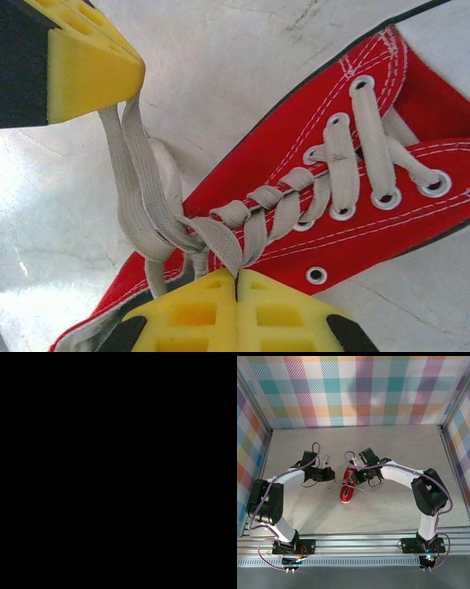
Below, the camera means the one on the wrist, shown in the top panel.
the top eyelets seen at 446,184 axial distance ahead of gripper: 18mm
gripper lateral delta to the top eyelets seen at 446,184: 71mm right
